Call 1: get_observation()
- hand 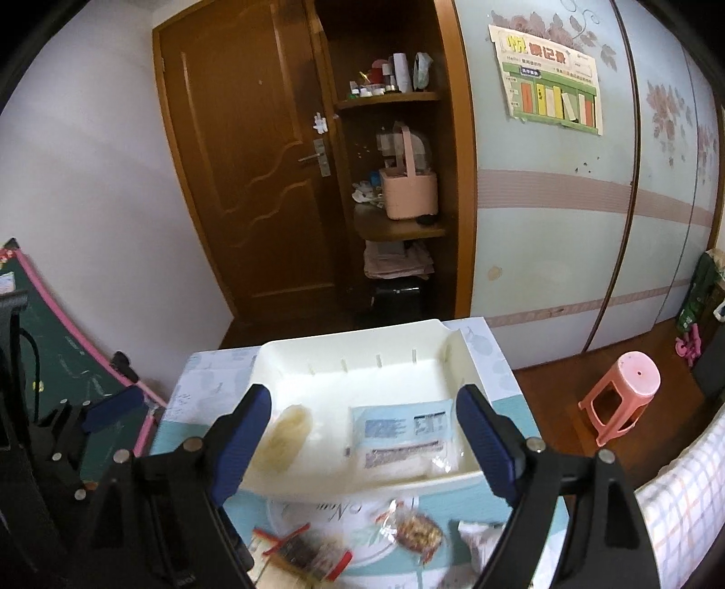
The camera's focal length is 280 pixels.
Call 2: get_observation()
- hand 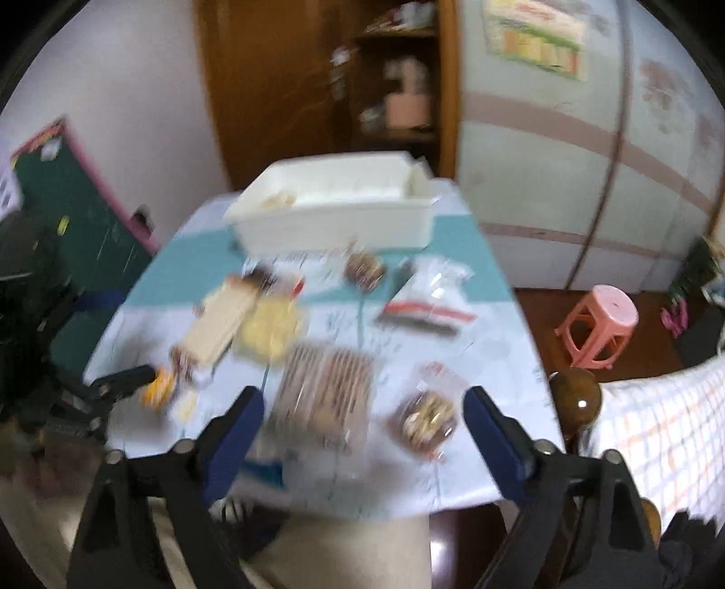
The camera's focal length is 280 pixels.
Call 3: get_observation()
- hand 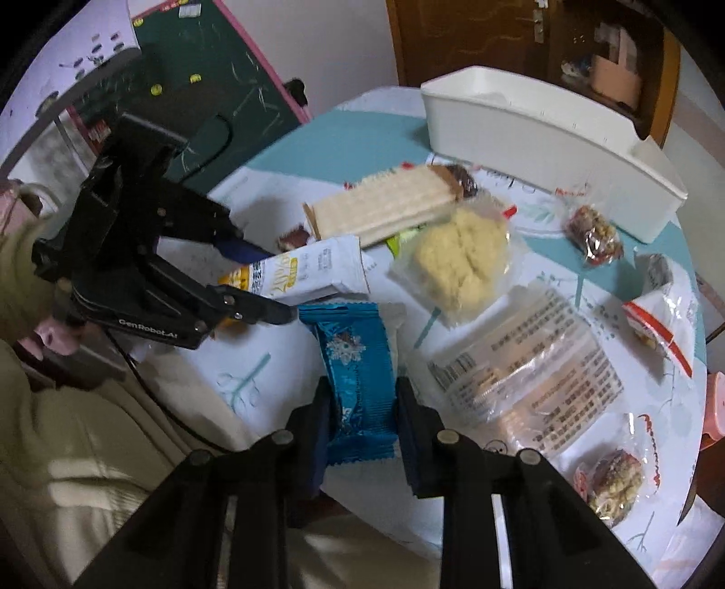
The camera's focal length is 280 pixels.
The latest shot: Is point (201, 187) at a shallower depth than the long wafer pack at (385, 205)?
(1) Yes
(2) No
2
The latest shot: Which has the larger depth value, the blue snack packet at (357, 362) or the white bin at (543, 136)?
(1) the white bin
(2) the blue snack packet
1
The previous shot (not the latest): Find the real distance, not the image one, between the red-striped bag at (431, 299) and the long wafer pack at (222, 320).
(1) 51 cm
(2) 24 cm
2
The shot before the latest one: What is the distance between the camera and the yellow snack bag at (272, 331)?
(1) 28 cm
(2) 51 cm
1
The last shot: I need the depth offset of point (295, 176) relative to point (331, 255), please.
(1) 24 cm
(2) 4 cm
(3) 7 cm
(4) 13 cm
4
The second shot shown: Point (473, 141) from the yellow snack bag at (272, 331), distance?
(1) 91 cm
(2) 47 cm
1
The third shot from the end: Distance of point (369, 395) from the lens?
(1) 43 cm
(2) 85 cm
1
